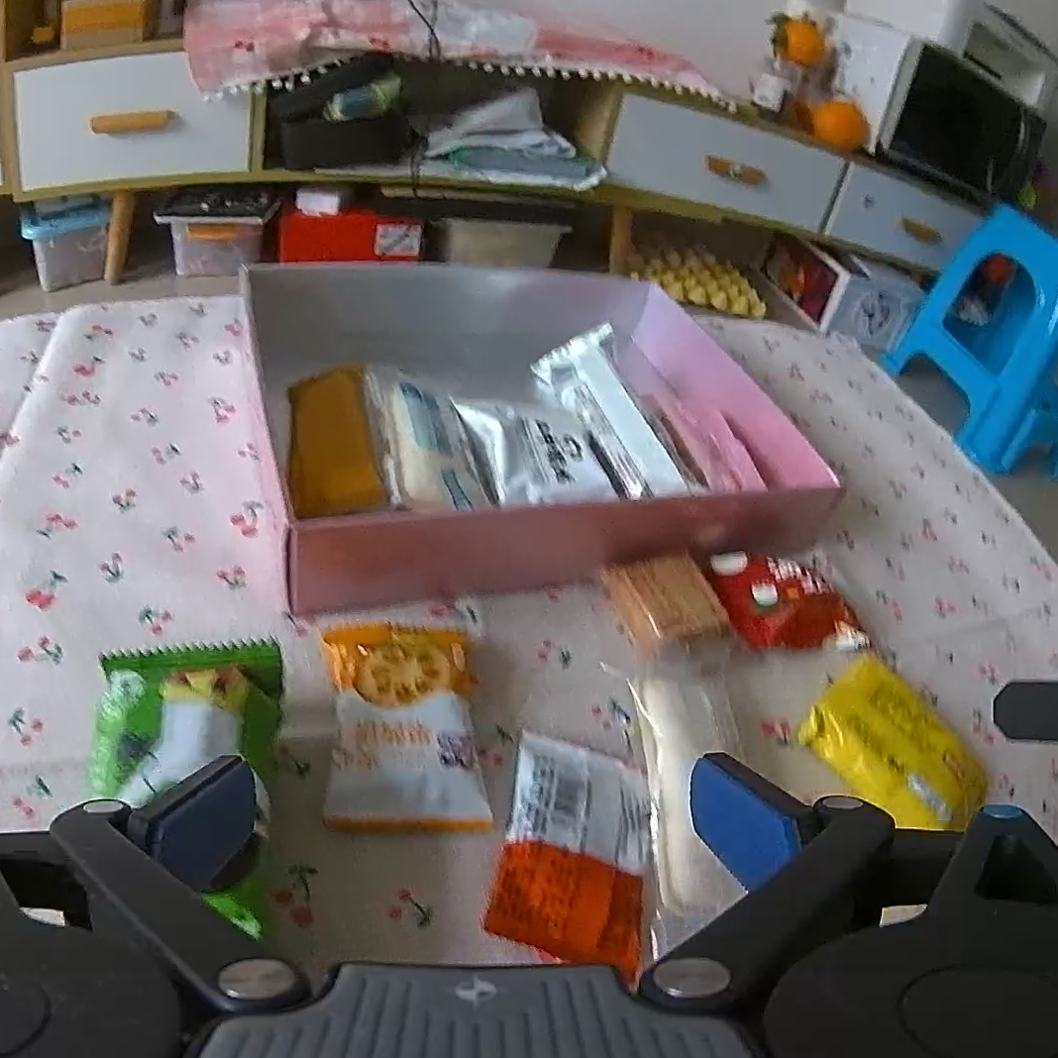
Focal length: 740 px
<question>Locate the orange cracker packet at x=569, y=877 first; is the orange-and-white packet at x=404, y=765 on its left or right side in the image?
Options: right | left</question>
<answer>left</answer>
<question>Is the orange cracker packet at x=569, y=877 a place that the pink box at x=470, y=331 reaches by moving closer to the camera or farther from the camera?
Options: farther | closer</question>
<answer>closer</answer>
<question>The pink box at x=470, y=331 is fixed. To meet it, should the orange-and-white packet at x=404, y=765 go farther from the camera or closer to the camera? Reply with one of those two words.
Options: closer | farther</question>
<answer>farther</answer>
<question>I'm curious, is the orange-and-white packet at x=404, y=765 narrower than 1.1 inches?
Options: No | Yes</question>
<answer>No</answer>
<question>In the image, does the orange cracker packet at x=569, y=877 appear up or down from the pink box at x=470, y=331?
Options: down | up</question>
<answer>down</answer>
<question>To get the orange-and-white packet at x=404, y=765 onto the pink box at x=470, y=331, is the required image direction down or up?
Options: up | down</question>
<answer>up</answer>
